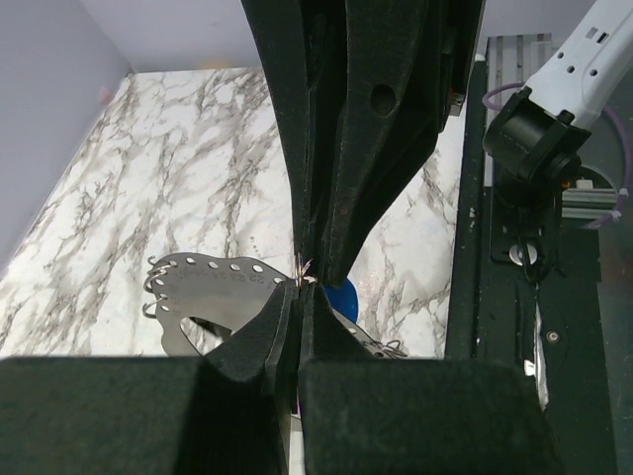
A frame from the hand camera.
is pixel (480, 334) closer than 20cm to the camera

No.

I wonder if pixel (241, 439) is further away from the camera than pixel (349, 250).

No.

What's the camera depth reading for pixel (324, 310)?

11.1cm.

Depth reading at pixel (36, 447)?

3.0cm.

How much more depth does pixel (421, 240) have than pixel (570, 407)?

12.3cm.

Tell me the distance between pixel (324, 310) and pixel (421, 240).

40.8cm.

